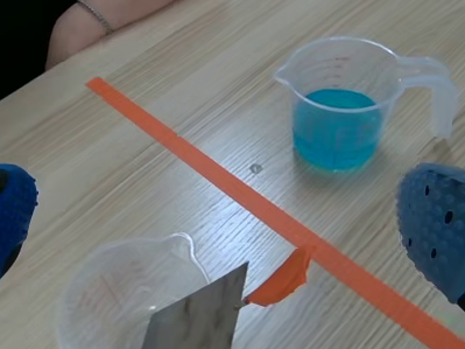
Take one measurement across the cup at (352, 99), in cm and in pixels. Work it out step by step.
Physical size ≈ 12.4 cm
Opposite edges: (292, 116), (449, 72)
Apparent size = √((449 - 292)² + (116 - 72)²) = 163 px
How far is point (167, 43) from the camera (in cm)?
57.0
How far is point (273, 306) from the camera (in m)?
0.340
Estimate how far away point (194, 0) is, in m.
0.623
